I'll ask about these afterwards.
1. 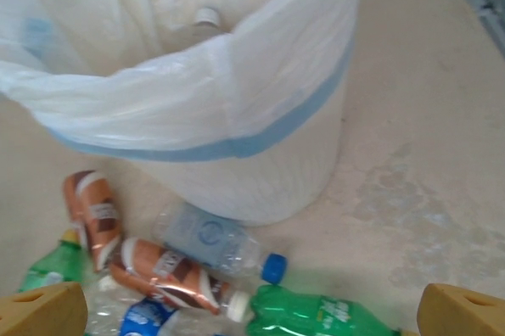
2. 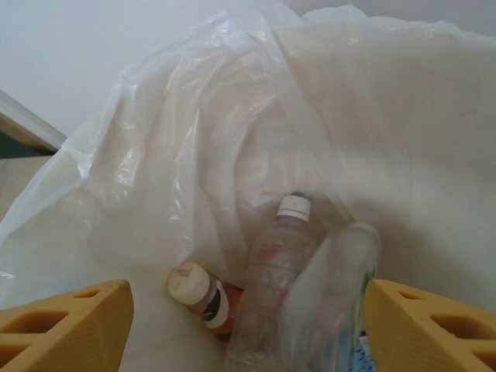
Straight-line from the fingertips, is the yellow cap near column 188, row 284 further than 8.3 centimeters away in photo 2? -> Yes
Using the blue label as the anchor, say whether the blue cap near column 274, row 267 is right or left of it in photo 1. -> right
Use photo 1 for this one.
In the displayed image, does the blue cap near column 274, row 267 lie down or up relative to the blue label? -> up
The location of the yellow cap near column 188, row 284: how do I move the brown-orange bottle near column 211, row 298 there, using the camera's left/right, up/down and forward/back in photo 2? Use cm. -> left by 1.7 / up by 1.5 / back by 0.9
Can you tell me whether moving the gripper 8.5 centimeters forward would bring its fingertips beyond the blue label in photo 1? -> No
